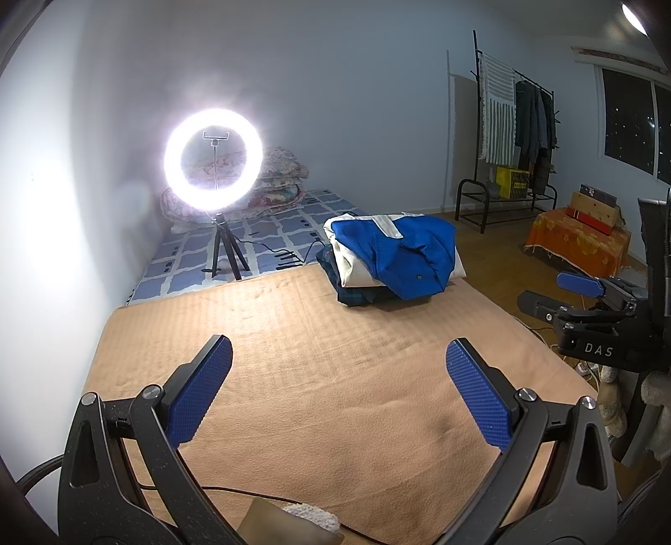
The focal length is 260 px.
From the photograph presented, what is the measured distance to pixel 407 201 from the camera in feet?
6.775

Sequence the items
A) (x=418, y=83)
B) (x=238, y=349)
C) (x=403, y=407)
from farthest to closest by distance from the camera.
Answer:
(x=418, y=83)
(x=238, y=349)
(x=403, y=407)

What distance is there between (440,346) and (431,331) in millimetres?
45

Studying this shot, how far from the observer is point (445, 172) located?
207.6 centimetres

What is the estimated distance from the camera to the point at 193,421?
68 mm

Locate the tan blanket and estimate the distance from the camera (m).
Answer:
(319, 377), 0.402 m

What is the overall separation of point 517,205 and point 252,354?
9.833 ft

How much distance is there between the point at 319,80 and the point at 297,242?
3.977 feet

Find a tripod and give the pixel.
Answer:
(214, 168)

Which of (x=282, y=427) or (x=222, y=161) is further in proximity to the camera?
(x=222, y=161)

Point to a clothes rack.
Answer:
(477, 105)

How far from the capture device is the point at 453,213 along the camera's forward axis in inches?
86.85

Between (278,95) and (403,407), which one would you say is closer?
(403,407)

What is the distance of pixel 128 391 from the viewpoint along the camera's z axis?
13.17 inches

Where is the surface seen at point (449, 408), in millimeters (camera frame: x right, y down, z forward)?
(176, 217, 332)

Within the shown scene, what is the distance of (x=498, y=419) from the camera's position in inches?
2.50

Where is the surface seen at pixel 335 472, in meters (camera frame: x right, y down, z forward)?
(0.000, 0.257, 0.254)

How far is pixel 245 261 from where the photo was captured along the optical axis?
75.9cm

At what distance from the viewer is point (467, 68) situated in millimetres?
1653

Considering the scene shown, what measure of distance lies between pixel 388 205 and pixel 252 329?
1.735 meters
